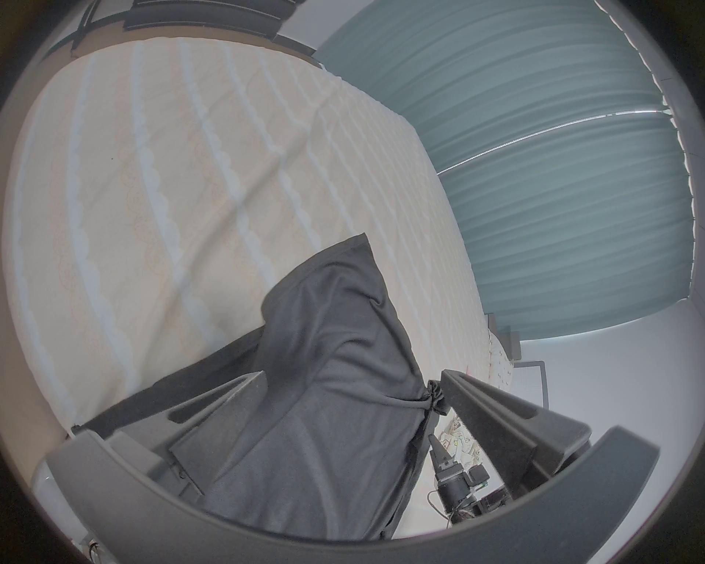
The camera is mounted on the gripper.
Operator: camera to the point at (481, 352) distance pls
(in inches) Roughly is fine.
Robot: 37 in
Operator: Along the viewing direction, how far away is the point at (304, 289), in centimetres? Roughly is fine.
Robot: 20 cm
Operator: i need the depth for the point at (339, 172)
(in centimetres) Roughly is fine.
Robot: 29 cm
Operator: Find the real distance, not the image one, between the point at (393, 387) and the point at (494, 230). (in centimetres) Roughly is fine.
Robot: 149 cm
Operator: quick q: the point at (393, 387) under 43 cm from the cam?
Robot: yep
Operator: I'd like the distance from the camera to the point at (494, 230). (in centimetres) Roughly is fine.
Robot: 121 cm
